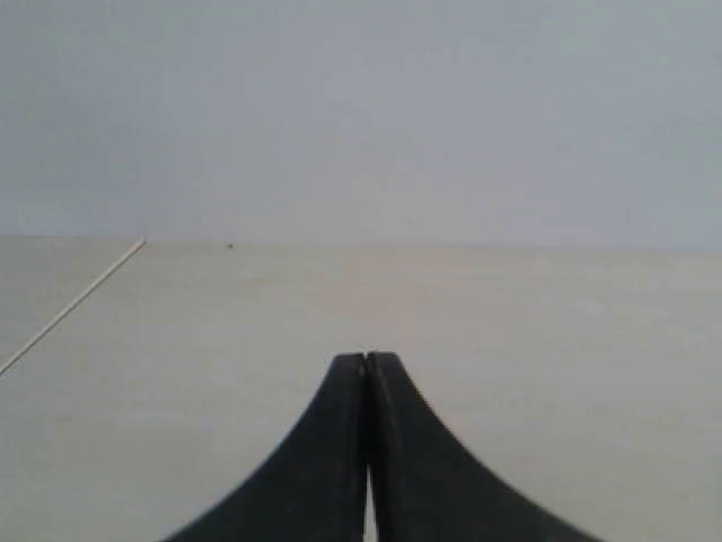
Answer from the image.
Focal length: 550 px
Please tell me the depth of the wall seen at (361, 113) as seen from the camera. (in mm) Format: JSON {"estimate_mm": 597}
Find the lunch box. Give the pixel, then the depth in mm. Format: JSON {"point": null, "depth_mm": null}
Are the camera and the spot at (60, 293) more than 900 millimeters apart? Format: JSON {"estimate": false}
